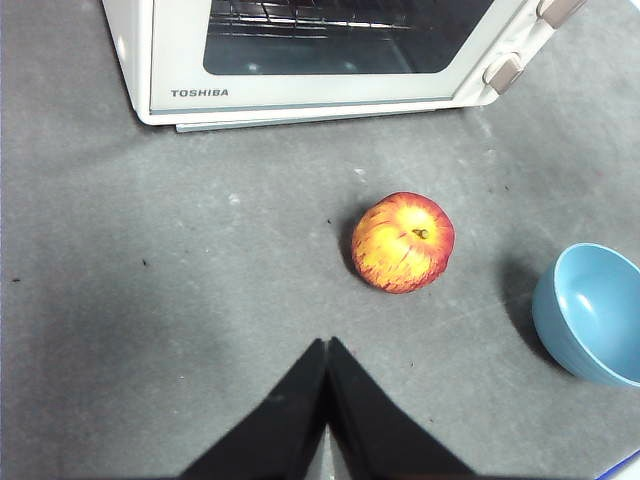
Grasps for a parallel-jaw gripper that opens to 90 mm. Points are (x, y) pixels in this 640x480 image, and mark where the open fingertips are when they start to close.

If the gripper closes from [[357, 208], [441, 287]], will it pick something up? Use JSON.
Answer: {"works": true}

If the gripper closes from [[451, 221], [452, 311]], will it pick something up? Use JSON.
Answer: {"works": false, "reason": "slips"}

